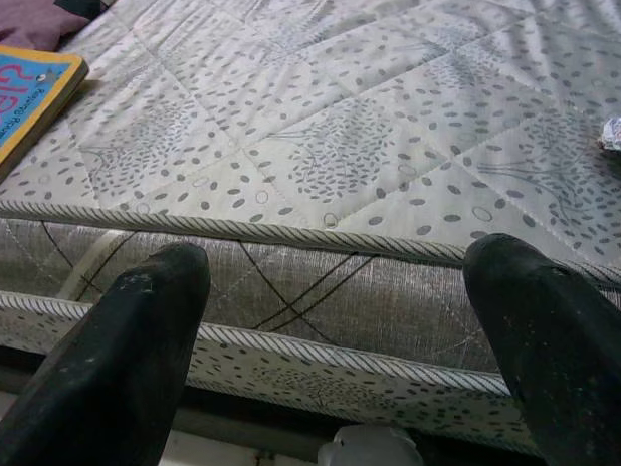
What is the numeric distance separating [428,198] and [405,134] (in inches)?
2.42

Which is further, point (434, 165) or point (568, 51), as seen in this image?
point (568, 51)

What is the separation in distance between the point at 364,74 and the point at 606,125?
6.75 inches

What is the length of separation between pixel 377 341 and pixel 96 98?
1.076 ft

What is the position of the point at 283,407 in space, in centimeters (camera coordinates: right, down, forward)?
(-2.4, 15.7, 36.7)

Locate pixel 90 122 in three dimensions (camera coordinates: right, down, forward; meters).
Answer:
(-0.185, -0.094, 0.346)

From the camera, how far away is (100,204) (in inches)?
10.81

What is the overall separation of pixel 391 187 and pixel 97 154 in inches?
8.76

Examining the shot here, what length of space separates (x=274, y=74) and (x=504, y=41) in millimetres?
193

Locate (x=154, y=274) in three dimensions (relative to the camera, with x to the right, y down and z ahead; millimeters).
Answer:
(-29, 8, 75)

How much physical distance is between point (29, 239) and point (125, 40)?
0.895 ft

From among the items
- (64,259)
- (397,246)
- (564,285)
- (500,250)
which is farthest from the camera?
(64,259)

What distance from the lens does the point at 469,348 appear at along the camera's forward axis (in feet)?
0.69

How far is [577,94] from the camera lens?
0.28 meters

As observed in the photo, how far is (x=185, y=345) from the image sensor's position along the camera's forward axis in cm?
8.6

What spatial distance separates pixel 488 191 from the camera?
0.23m

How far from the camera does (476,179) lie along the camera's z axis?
0.780 ft

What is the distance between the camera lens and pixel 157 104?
0.35 meters

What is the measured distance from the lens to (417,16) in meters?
0.39

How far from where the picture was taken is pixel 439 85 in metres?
0.31

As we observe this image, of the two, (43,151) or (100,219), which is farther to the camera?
(43,151)

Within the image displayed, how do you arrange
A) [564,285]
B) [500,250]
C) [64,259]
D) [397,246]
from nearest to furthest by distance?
[564,285], [500,250], [397,246], [64,259]
